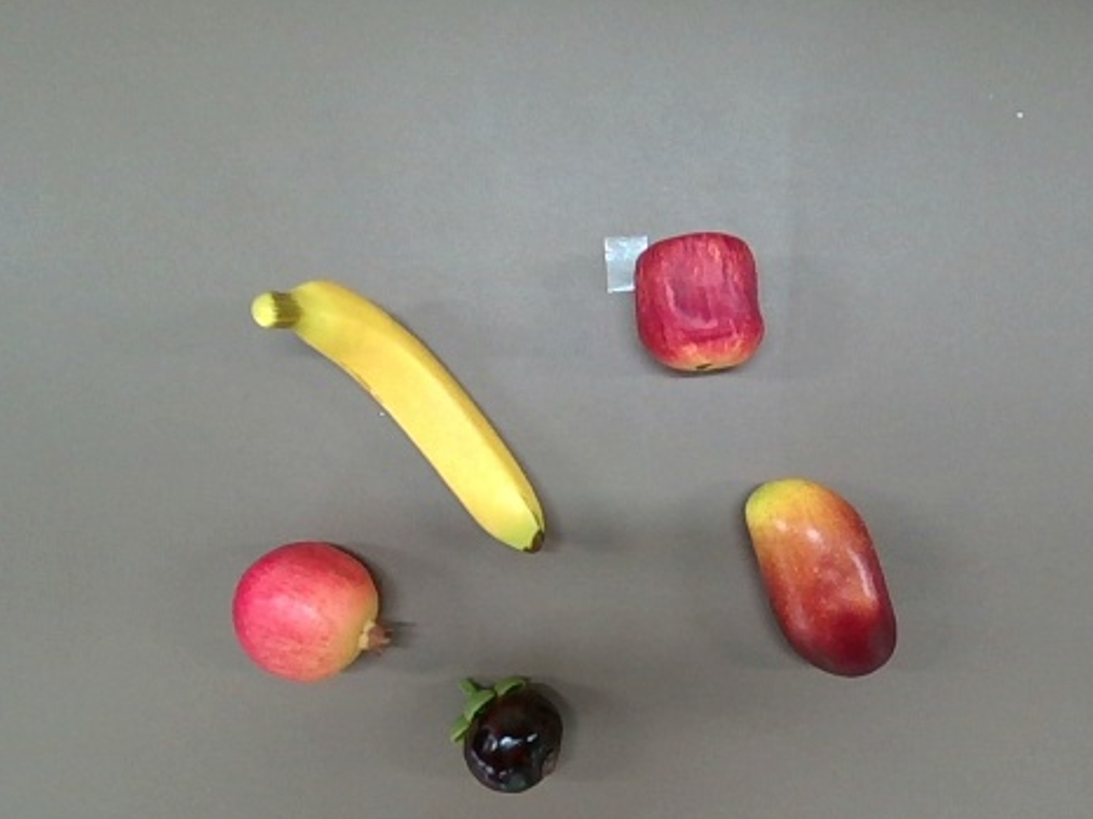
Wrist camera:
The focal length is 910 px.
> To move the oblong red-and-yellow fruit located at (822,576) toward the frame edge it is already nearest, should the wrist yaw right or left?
left
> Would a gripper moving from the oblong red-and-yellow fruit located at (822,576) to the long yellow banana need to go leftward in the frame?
yes
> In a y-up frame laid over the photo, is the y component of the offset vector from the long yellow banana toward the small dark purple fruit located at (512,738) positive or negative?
negative
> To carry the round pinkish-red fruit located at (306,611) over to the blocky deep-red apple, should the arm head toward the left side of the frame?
no
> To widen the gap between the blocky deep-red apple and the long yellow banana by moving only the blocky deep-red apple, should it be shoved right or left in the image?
right
